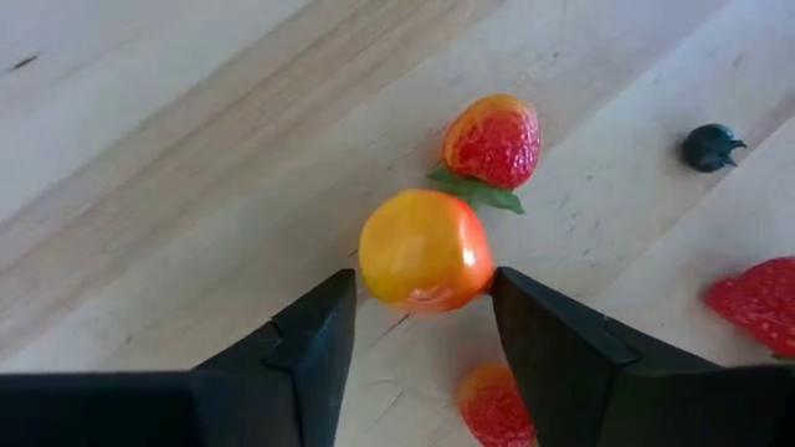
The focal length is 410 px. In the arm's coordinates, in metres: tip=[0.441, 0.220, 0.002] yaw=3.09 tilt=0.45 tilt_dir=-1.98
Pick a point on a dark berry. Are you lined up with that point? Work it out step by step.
Dark berry: at (712, 147)
Going straight down, the gripper lands at: (434, 292)
Gap right in the image ≈ 0.091 m
Gap up in the image ≈ 0.044 m
Image right, in the arm's axes = (cos(yaw), sin(yaw)) = (cos(3.09), sin(3.09)) = (-0.999, 0.052)
Image up, in the arm's axes = (-sin(yaw), cos(yaw)) = (-0.052, -0.999)
Move = gap right * image right + gap up * image up = 0.091 * (-0.999, 0.052) + 0.044 * (-0.052, -0.999) = (-0.093, -0.039) m
Goal = tip + move = (0.441, 0.220) + (-0.093, -0.039) = (0.348, 0.181) m
Distance to move = sqrt((-0.093)^2 + (-0.039)^2) = 0.101 m
Lined up (within 0.02 m)? 0.101 >= 0.02, so no
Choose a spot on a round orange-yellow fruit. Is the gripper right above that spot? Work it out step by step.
Round orange-yellow fruit: at (424, 250)
Going straight down, the gripper lands at: (434, 292)
Gap right in the image ≈ -0.006 m
Gap up in the image ≈ 0.012 m
Image right, in the arm's axes = (cos(yaw), sin(yaw)) = (cos(3.09), sin(3.09)) = (-0.999, 0.052)
Image up, in the arm's axes = (-sin(yaw), cos(yaw)) = (-0.052, -0.999)
Move = gap right * image right + gap up * image up = -0.006 * (-0.999, 0.052) + 0.012 * (-0.052, -0.999) = (0.005, -0.012) m
Goal = tip + move = (0.441, 0.220) + (0.005, -0.012) = (0.446, 0.208) m
Distance to move = sqrt(0.005^2 + (-0.012)^2) = 0.013 m
Lined up (within 0.02 m)? 0.013 < 0.02, so yes
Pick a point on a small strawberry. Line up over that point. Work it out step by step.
Small strawberry: at (493, 140)
Going straight down, the gripper lands at: (434, 292)
Gap right in the image ≈ 0.013 m
Gap up in the image ≈ 0.040 m
Image right, in the arm's axes = (cos(yaw), sin(yaw)) = (cos(3.09), sin(3.09)) = (-0.999, 0.052)
Image up, in the arm's axes = (-sin(yaw), cos(yaw)) = (-0.052, -0.999)
Move = gap right * image right + gap up * image up = 0.013 * (-0.999, 0.052) + 0.040 * (-0.052, -0.999) = (-0.015, -0.039) m
Goal = tip + move = (0.441, 0.220) + (-0.015, -0.039) = (0.426, 0.181) m
Distance to move = sqrt((-0.015)^2 + (-0.039)^2) = 0.042 m
Lined up to begin with (within 0.02 m)? 0.042 >= 0.02, so no
